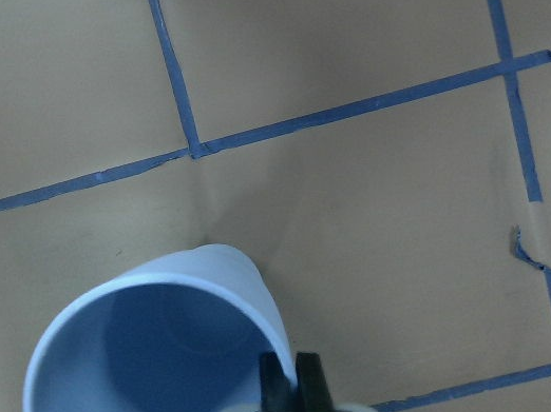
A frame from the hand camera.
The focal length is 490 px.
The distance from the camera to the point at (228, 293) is 0.141 m.
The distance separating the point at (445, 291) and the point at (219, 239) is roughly 0.182 m.
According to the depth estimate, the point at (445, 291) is 0.386 m from the camera.
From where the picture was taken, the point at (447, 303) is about 0.387 m away.
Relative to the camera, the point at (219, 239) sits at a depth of 0.381 m.
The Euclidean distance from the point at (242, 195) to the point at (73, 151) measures 0.136 m.
